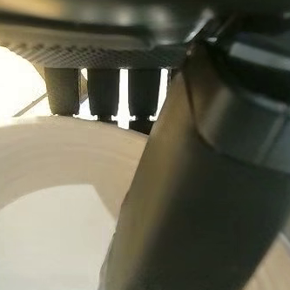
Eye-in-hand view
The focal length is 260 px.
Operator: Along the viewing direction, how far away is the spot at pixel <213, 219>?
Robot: 6.3 centimeters
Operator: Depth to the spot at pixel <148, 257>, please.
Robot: 7.2 centimeters
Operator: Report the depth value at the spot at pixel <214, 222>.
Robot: 6.3 centimeters
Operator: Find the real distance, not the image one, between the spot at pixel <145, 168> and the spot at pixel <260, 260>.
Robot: 3.7 centimeters
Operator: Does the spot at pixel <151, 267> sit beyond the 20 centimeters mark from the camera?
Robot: no
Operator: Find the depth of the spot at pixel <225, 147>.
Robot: 5.5 centimeters
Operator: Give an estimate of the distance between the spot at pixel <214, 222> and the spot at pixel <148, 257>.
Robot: 2.2 centimeters
